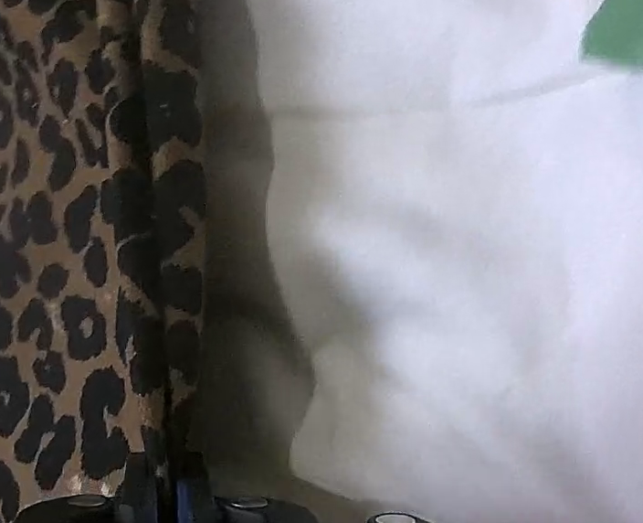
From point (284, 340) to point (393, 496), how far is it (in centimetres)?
4.4

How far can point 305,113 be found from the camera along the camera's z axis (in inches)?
6.29

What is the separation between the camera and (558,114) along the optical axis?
128 millimetres

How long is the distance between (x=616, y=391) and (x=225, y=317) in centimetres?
9.2

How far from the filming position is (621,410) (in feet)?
0.38

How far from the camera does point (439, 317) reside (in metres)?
0.14

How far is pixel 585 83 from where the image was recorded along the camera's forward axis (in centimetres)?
12.6

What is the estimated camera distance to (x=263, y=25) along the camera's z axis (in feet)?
0.56

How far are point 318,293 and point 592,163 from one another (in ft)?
0.22

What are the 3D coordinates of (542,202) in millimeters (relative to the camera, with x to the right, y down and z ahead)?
(44, -12, 129)

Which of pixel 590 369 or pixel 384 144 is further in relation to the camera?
pixel 384 144

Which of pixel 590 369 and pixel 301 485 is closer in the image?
pixel 590 369

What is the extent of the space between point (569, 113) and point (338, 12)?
0.209ft

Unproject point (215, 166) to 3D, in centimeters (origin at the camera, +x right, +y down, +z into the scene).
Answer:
(-2.6, -2.3, 16.4)

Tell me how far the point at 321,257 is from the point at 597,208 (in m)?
0.06

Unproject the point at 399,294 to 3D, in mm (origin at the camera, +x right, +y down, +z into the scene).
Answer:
(17, 7, 144)

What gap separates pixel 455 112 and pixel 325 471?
84mm

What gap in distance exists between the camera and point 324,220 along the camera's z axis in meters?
0.15

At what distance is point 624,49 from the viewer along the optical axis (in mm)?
120

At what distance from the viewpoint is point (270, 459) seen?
15.7cm

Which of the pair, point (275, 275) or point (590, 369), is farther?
point (275, 275)
